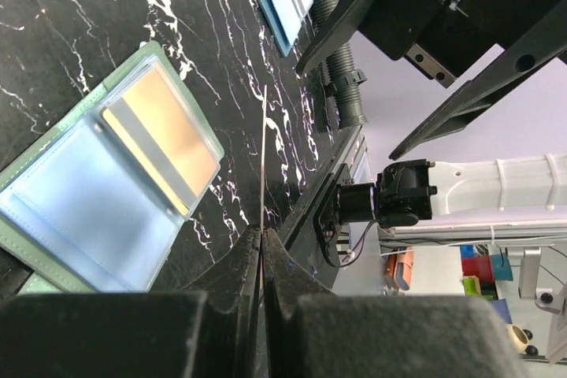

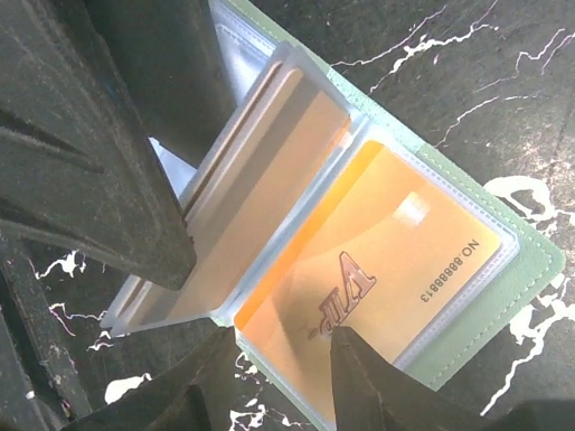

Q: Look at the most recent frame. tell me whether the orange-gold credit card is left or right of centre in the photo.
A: Right
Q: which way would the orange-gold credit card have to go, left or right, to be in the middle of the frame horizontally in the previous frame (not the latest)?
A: Right
